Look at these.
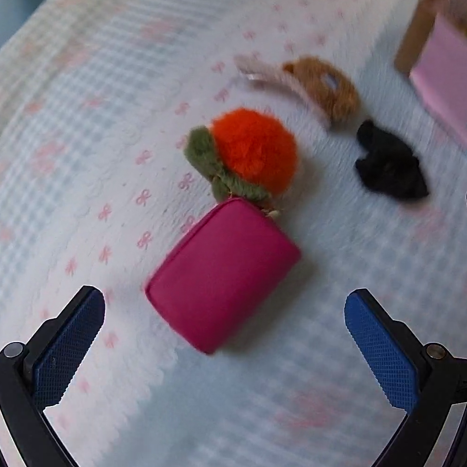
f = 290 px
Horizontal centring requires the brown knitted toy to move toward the left.
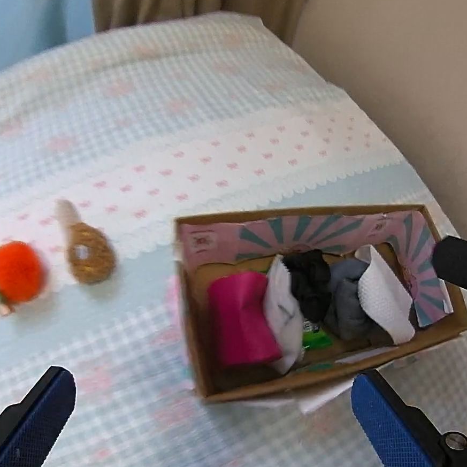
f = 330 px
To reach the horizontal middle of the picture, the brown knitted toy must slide right.
